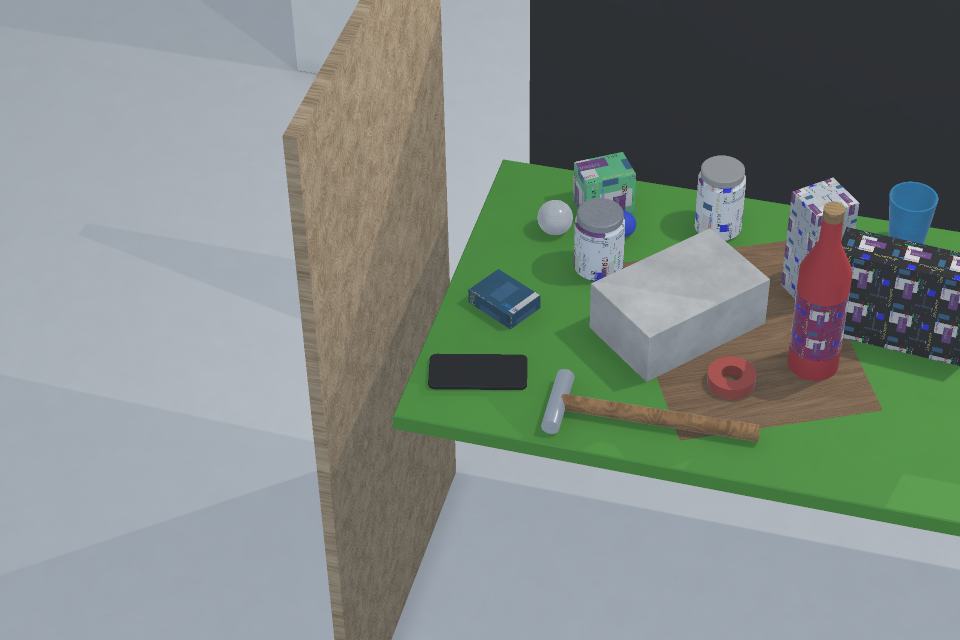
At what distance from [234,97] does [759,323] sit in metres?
2.17

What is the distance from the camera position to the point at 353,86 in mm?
2787

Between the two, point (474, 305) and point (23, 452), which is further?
point (23, 452)

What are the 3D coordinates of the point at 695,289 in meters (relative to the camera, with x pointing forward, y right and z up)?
(2.959, 0.322, 0.046)

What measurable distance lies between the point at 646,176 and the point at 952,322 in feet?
2.67

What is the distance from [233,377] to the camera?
13.565ft

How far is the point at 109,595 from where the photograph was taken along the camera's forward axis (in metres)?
3.71

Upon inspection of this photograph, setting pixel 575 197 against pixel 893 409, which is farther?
pixel 575 197

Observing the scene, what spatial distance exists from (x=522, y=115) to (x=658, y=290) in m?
1.89

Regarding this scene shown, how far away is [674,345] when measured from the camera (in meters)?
2.93

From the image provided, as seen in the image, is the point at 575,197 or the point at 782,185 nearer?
the point at 575,197

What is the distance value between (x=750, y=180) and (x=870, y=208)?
216 mm

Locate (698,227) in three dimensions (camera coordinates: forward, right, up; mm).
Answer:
(3179, 351, 149)

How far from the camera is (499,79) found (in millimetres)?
4895

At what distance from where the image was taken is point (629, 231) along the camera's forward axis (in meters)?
3.17

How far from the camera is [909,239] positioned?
10.190 feet

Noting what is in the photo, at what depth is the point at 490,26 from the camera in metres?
5.07
